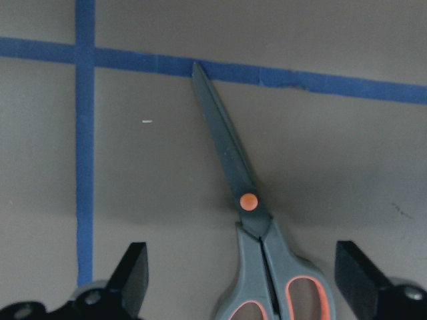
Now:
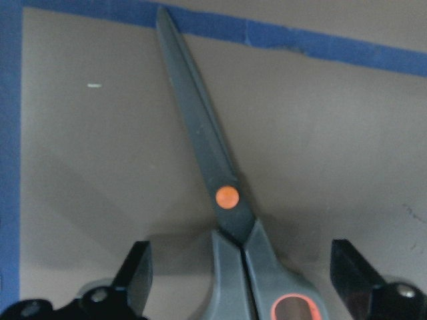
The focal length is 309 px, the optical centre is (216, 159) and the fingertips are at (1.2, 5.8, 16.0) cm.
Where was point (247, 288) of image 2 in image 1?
[266, 271]
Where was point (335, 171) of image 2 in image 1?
[334, 179]
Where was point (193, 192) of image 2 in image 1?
[221, 194]
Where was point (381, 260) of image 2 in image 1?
[376, 250]
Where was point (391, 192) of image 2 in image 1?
[381, 194]
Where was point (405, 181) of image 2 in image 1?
[393, 184]
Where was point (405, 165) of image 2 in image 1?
[392, 172]
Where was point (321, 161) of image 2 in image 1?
[323, 171]
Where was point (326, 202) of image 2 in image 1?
[327, 203]
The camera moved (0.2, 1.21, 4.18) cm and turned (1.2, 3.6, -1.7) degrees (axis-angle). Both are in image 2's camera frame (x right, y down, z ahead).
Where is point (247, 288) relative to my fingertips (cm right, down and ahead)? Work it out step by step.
Same point in image 1: (266, 271)
Lens distortion: small
Without the rotation = (266, 271) rotated by (-1.2, -3.6, 1.7) degrees = (243, 279)
Disparity in y = 279 - 288 = -9 px, too small to triangulate
Depth ~ 14.0 cm
Right of the camera = (x - centre x) * depth / focal length = (247 - 216) * 14.0 / 309 = 1.4 cm
Down from the camera = (y - centre y) * depth / focal length = (288 - 159) * 14.0 / 309 = 5.8 cm
Offset = (right, down, depth) - fingertips = (1.4, 5.8, 14.0) - (1.2, 5.8, 16.0) = (0.2, 0.0, -2.0) cm
Is that point where the fingertips would close? yes
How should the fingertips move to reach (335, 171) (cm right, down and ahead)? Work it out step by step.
Same point in image 1: (334, 179)
Lens distortion: small
Without the rotation = (334, 179) rotated by (-1.2, -3.6, 1.7) degrees = (312, 188)
Disparity in x = 312 - 335 = -23 px
Pixels from centre = 312 - 216 = 96 px
Depth = (focal length * move right - pixels from centre * move ahead) / disparity = (309 * 0.2 - 96 * 4.18) / (-23) = (61.8 - 401.28) / (-23) = -339.48 / (-23) = 14.8 cm
Right of the camera = (x - centre x) * depth / focal length = (335 - 216) * 14.8 / 309 = 5.7 cm
Down from the camera = (y - centre y) * depth / focal length = (171 - 159) * 14.8 / 309 = 0.6 cm
Offset = (right, down, depth) - fingertips = (5.7, 0.6, 14.8) - (1.2, 5.8, 16.0) = (4.5, -5.2, -1.2) cm
Is that point where the fingertips would close? no
